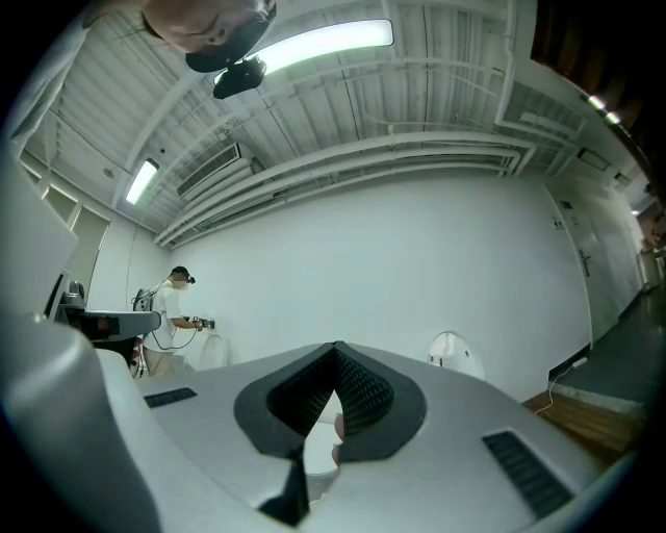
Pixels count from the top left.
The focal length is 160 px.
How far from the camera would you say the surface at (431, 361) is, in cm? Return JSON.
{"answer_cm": 88.0}
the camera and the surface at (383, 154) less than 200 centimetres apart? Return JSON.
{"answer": true}
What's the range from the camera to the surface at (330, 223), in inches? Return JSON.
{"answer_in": 62.2}
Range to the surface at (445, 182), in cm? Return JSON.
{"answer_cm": 137.6}
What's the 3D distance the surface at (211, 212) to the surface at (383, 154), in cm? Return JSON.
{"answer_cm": 224.5}
